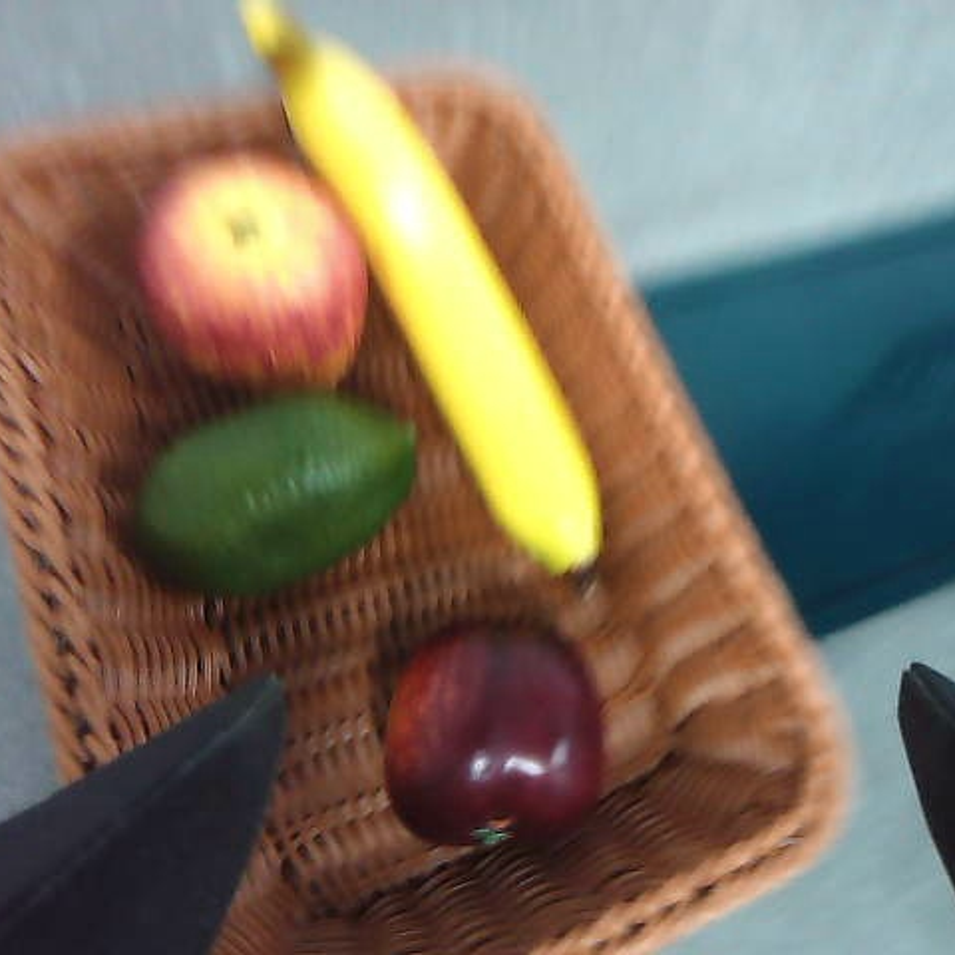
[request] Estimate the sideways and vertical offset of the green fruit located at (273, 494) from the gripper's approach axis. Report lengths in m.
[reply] left 0.094 metres, down 0.025 metres
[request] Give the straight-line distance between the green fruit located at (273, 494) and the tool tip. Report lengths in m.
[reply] approximately 0.169 metres
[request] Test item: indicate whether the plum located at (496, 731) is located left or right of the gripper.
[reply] left
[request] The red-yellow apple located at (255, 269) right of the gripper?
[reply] no
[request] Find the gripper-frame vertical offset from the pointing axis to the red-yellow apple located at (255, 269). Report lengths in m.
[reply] up 0.035 metres
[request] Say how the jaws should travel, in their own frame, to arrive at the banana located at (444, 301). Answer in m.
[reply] left 0.052 metres, up 0.020 metres, forward 0.201 metres
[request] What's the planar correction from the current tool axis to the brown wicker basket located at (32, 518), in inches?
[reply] left 6.1 inches, down 1.0 inches
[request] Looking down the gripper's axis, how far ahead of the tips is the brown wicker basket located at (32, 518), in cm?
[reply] approximately 12.3 centimetres
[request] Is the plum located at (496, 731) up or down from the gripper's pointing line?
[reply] down
